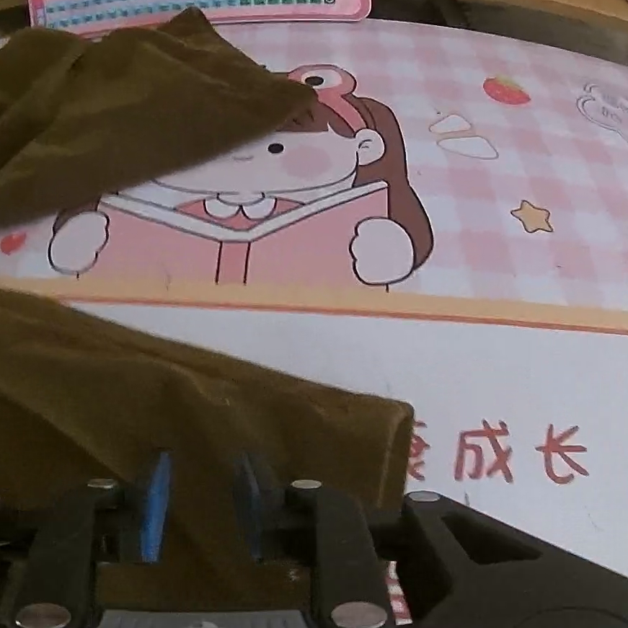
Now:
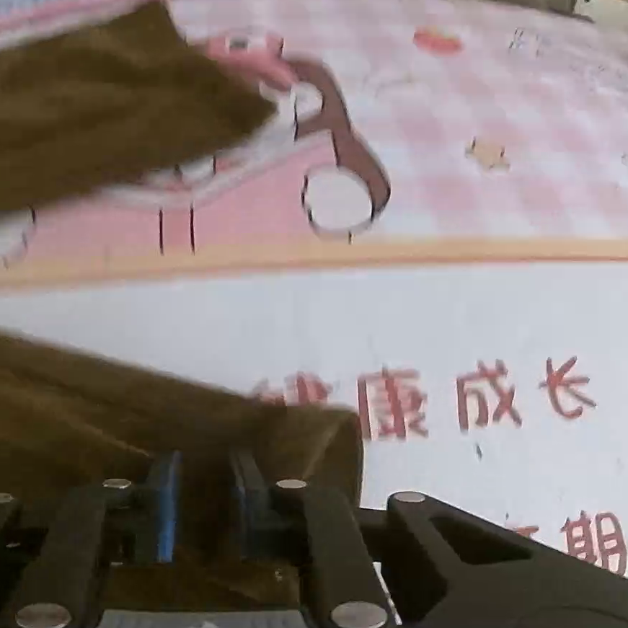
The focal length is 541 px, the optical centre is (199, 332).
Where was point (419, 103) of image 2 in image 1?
[476, 157]
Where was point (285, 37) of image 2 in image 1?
[359, 77]
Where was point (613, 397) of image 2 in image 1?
[607, 468]
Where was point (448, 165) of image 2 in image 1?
[492, 223]
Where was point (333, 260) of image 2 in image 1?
[368, 308]
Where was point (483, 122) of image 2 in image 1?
[534, 181]
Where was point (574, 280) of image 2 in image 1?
[592, 350]
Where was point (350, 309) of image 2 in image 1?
[375, 356]
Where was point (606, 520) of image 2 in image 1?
hidden
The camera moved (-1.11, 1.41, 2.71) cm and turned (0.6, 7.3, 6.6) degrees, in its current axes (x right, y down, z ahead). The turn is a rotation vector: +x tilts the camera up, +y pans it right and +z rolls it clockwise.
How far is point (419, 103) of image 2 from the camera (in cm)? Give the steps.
Same point in image 1: (476, 157)
Lens distortion: too large to triangulate
Depth by eye ≈ 27.9 cm
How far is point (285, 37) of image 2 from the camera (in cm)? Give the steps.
Same point in image 1: (359, 77)
Lens distortion: too large to triangulate
Depth by eye ≈ 33.6 cm
